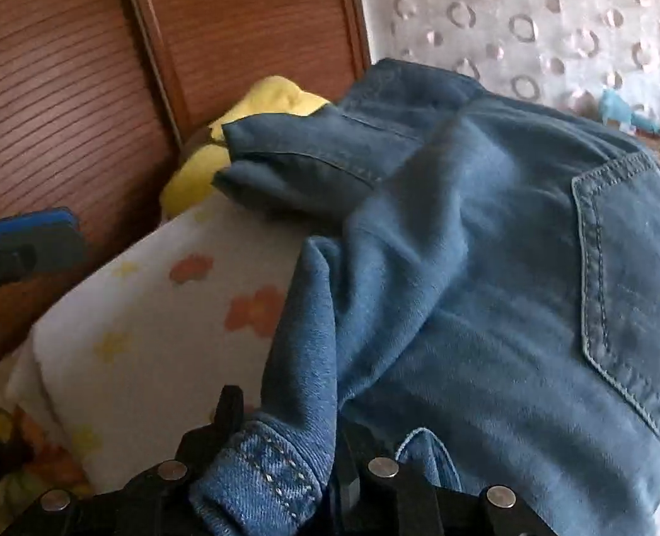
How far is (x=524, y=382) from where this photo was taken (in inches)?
4.49

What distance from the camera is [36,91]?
50.0 cm

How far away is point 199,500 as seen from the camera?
0.062 m

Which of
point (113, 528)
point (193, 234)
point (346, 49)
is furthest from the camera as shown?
point (346, 49)

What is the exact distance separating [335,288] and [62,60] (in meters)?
0.742

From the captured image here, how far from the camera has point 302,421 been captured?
7.7cm

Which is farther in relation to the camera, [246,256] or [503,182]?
[246,256]

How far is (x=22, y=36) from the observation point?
0.433 meters

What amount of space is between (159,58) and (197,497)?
0.803 meters

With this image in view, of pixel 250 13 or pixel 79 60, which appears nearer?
pixel 79 60

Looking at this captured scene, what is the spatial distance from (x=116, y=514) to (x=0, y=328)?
2.591 feet

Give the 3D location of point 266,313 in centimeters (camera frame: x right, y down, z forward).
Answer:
(-3.7, 2.7, 22.8)

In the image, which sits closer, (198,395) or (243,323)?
(198,395)

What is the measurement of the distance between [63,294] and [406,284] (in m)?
0.786

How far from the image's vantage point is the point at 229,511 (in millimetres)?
60

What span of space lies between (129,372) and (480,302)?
192 mm

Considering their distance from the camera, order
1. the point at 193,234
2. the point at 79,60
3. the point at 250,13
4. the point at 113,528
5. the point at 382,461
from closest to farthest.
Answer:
the point at 113,528 → the point at 382,461 → the point at 193,234 → the point at 79,60 → the point at 250,13

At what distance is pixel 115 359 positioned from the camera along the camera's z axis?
21.2cm

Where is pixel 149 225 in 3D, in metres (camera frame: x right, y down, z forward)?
(-0.402, -0.101, 0.802)

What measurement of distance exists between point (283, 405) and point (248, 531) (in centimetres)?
3.0

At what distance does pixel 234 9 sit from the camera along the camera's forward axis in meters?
0.737

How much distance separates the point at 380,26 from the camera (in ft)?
6.169

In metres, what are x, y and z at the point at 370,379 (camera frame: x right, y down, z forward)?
(0.013, 0.034, 0.116)
